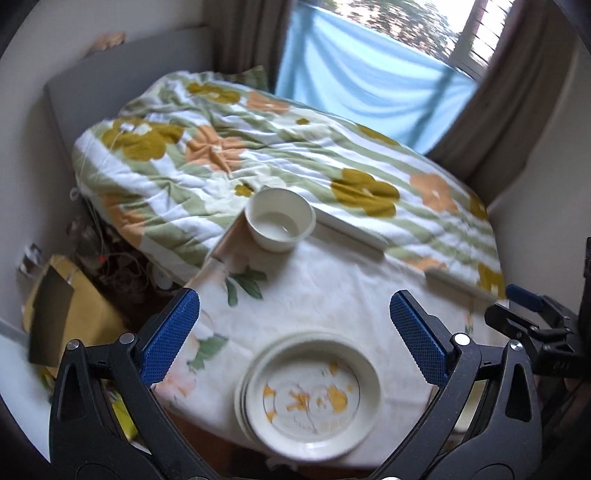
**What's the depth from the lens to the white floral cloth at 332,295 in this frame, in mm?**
The depth is 371 millimeters.

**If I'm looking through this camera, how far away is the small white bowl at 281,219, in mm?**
Somewhere near 435 millimeters.

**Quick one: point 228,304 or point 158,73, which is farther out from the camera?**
Looks like point 158,73.

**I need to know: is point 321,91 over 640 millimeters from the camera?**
Yes.

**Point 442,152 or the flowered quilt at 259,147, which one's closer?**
That would be the flowered quilt at 259,147.

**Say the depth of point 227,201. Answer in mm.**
The depth is 709 millimeters.

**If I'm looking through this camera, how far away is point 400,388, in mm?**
It's 285 millimeters away.

